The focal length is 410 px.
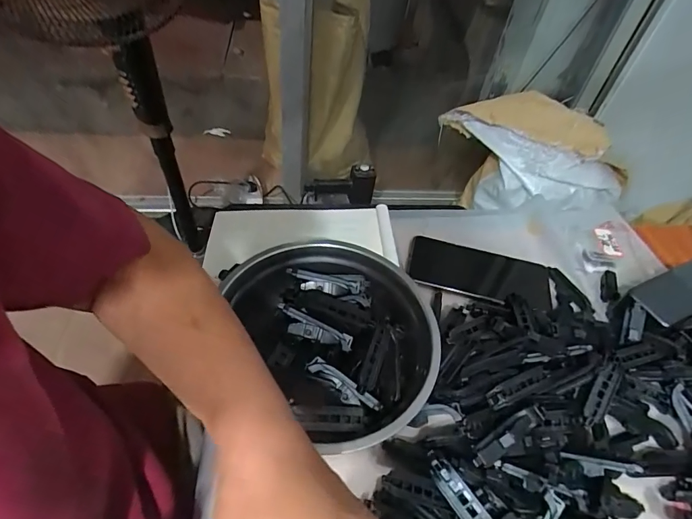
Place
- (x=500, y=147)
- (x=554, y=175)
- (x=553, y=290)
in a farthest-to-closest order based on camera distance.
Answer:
(x=500, y=147), (x=554, y=175), (x=553, y=290)

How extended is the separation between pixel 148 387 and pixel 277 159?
116.0cm

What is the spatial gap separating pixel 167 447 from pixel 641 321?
482 mm

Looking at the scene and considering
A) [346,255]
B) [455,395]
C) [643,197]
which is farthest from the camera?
[643,197]

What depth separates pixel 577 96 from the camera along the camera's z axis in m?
1.104

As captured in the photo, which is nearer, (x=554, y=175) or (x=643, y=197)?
(x=554, y=175)

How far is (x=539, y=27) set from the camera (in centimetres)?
110.4

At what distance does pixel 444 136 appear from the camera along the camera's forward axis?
1.231 metres

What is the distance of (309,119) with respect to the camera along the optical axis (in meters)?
1.232

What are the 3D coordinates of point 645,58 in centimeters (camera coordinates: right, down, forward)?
(74.7, -50.3, 102.8)

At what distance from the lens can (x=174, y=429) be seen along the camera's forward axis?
0.413 metres

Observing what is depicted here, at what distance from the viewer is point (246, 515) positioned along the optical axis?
172 mm

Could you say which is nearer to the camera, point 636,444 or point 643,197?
point 636,444

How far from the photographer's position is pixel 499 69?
1.248 m

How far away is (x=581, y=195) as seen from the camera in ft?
3.382

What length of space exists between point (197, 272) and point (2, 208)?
11.1cm

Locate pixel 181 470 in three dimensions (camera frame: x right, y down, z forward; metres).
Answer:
(-0.157, 0.202, 0.393)

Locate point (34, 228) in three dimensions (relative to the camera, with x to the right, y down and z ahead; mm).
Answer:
(-174, -17, 230)

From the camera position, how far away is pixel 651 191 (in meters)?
1.344

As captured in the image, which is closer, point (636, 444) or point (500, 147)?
point (636, 444)

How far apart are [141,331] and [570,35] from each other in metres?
1.312

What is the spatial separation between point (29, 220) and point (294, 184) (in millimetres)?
1310

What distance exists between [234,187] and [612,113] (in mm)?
1118
